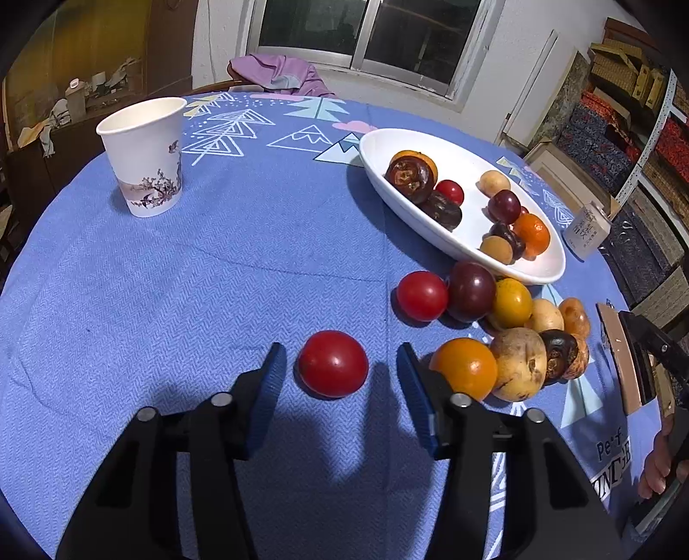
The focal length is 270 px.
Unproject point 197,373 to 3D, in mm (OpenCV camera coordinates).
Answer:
(-72, 45, 113)

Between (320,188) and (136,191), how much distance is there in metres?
0.159

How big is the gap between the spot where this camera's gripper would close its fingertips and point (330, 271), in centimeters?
5.9

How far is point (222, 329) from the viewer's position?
0.433 feet

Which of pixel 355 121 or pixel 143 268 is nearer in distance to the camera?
pixel 143 268

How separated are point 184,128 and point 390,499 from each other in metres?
0.433

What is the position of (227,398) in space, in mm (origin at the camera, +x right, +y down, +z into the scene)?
(-36, 37, 74)

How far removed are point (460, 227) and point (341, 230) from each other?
0.397ft

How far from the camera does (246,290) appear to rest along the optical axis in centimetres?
15.0

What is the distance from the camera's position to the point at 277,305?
148mm

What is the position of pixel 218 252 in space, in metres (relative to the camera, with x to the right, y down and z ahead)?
(-0.080, -0.021, 0.162)

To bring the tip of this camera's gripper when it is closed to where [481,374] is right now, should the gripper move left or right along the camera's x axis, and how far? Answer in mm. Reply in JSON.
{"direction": "right", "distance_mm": 70}

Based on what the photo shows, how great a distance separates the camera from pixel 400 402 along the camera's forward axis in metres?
0.128

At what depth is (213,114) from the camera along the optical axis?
0.308 metres

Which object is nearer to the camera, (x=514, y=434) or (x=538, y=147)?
(x=514, y=434)

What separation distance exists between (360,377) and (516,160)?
2.167ft

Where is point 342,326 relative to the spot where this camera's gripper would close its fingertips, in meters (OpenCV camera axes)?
(0.002, -0.011, 0.019)

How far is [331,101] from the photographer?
40.0 centimetres

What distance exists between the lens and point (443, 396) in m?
0.077

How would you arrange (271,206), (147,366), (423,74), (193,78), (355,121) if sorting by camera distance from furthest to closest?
(423,74), (193,78), (355,121), (271,206), (147,366)

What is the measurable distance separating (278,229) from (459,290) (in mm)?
129

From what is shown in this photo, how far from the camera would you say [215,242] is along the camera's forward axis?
0.544ft

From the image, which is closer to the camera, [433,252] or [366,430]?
[366,430]

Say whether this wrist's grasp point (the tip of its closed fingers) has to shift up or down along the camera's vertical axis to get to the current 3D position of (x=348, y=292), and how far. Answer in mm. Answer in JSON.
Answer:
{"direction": "up", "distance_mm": 30}

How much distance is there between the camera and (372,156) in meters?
0.237

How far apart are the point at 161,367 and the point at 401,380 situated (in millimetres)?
119

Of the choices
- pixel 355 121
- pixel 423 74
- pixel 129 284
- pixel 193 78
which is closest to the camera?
pixel 129 284
